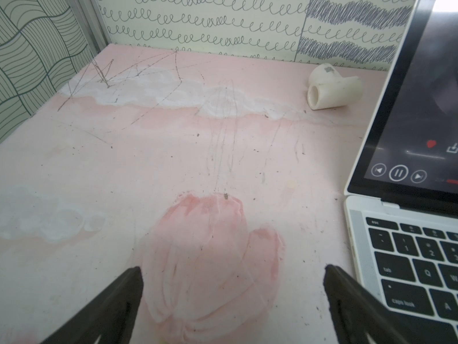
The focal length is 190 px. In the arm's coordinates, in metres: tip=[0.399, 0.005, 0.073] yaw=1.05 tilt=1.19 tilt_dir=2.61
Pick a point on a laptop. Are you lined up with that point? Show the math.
Laptop: at (429, 202)
Spot straight below the gripper: (231, 301)
Offset right in the picture ~ 0.185 m
Offset up in the picture ~ 0.072 m
Picture right, in the arm's axes = (cos(yaw), sin(yaw)) = (cos(1.05), sin(1.05)) = (0.498, 0.867)
Picture up, in the arm's axes = (-sin(yaw), cos(yaw)) = (-0.867, 0.498)
Move = offset right * picture right + offset up * picture up = 0.185 * (0.498, 0.867) + 0.072 * (-0.867, 0.498) = (0.030, 0.196) m
Goal = tip + move = (0.399, 0.005) + (0.030, 0.196) = (0.429, 0.201) m
Distance to move = sqrt(0.030**2 + 0.196**2) = 0.198 m
Lined up (within 0.02 m)? 0.198 >= 0.02, so no
